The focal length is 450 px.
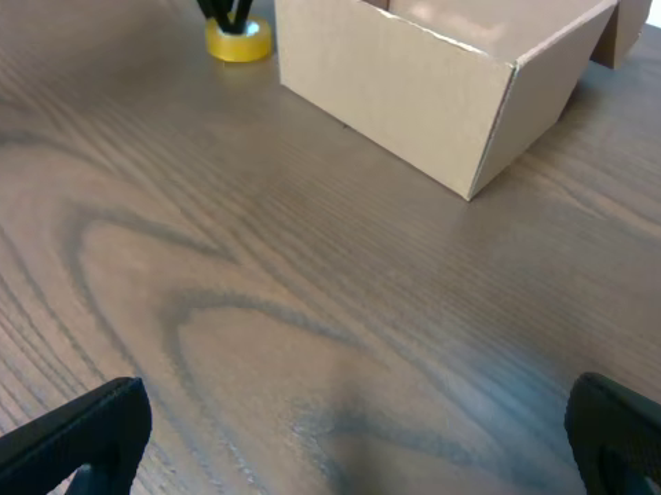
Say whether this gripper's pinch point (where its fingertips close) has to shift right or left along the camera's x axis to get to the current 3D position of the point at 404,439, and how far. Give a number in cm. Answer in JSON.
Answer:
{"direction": "right", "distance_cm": 2.9}

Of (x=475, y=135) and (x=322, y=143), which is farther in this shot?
(x=322, y=143)

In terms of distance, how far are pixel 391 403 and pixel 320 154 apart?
18.5cm

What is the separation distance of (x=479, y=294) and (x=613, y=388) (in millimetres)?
176

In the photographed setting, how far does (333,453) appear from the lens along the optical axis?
0.654ft

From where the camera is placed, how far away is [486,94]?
0.24m

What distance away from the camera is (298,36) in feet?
1.08

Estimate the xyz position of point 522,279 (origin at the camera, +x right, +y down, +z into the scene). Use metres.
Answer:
(0.115, 0.019, 0.261)

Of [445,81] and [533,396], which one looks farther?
[445,81]

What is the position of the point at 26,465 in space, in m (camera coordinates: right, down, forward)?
(-0.043, 0.031, 0.065)

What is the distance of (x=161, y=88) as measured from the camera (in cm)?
37.1

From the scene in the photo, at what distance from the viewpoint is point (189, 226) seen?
0.28 meters

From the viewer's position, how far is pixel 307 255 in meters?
0.27

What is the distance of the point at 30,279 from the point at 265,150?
6.49 inches

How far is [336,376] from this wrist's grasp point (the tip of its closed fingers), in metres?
0.13

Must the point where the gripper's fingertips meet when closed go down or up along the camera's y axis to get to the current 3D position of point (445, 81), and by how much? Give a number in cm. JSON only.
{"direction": "up", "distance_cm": 13.2}

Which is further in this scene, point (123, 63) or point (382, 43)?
point (123, 63)

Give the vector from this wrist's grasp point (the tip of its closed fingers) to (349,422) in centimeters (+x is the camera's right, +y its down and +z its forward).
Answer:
(0.4, 4.7, 11.3)

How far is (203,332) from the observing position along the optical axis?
23.5 centimetres

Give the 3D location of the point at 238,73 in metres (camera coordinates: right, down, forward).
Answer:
(-0.079, -0.151, 0.390)

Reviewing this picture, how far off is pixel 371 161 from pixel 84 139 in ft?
0.68

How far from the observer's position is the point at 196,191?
299 millimetres

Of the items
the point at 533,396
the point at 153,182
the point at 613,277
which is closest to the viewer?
the point at 533,396

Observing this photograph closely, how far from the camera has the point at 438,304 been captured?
0.817ft

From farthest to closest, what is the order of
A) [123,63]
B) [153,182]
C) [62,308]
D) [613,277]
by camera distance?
[123,63] > [153,182] > [613,277] > [62,308]

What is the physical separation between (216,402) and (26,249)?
15.2 centimetres

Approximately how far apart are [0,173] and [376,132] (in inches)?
10.08
